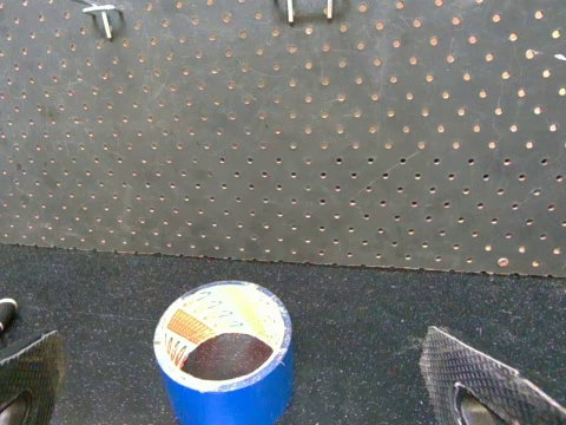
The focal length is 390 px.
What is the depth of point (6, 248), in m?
0.45
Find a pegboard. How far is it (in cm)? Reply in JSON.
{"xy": [388, 135], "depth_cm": 31.4}
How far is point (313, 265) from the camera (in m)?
0.38
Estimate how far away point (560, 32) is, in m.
0.26
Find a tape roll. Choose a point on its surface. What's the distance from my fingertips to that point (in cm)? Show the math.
Where the fingertips would meet: pixel (244, 335), depth ≈ 9.9 cm
Tape roll: pixel (223, 337), depth ≈ 30.8 cm
Ahead = object depth - fingertip depth = 30.8 - 9.9 = 20.9 cm
Right of the fingertips ≈ -1.6 cm
Down from the fingertips ≈ 6.6 cm
Distance = √(ahead² + right² + down²) = √(20.9² + (-1.6)² + 6.6²) = 22.0 cm
